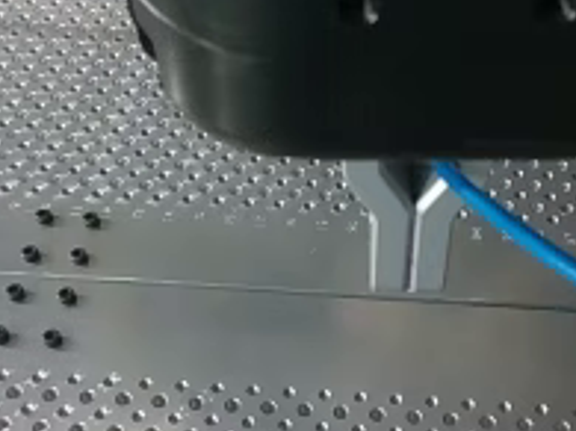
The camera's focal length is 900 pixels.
Measured from the camera, the spot at 128,234 sits behind the spot at 459,429 by 9.7 cm.
Measured from the camera, the spot at 87,128 sits behind the spot at 373,370 by 13.7 cm.
Measured from the camera, the spot at 172,160 sits behind the spot at 547,358 by 11.1 cm.
The spot at 78,113 lies at roughly 65.2 cm from the camera.
Measured in 3D, the distance from the spot at 87,128 to the spot at 373,370 is 27.7 cm.
